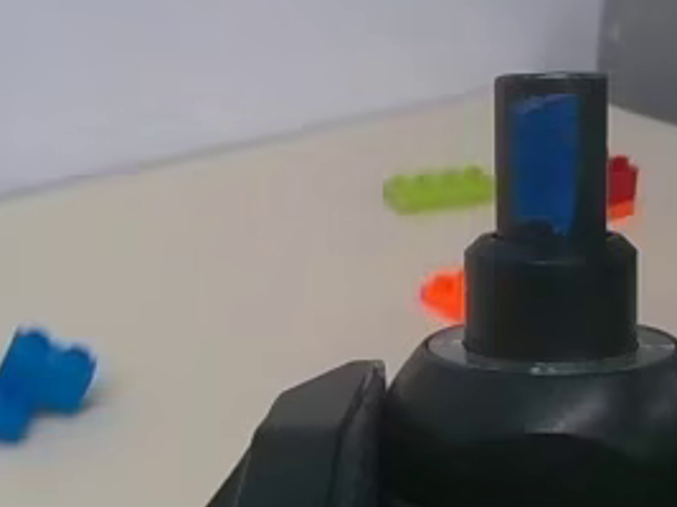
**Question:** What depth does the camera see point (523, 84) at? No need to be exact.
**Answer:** 8 centimetres

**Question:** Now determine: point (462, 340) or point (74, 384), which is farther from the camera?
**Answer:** point (74, 384)

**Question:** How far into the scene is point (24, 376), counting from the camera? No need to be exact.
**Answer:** 38 centimetres

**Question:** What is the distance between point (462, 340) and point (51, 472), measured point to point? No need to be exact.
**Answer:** 28 centimetres

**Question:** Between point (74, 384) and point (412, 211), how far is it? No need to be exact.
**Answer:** 24 centimetres

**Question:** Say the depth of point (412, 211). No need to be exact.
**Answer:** 56 centimetres

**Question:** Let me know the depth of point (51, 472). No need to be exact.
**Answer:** 35 centimetres

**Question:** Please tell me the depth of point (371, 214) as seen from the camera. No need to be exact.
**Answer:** 56 centimetres

